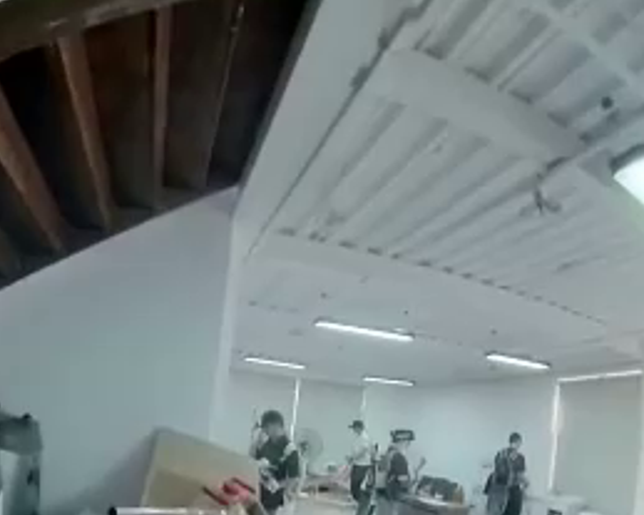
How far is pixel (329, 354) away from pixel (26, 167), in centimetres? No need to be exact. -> About 434 cm.
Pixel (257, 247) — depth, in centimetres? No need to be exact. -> About 256 cm.
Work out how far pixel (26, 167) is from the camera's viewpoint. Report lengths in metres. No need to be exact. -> About 1.06 m.
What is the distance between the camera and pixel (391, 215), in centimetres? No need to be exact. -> About 260 cm.
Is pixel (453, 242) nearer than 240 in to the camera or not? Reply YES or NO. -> YES.
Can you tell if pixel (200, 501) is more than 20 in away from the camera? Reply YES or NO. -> YES.
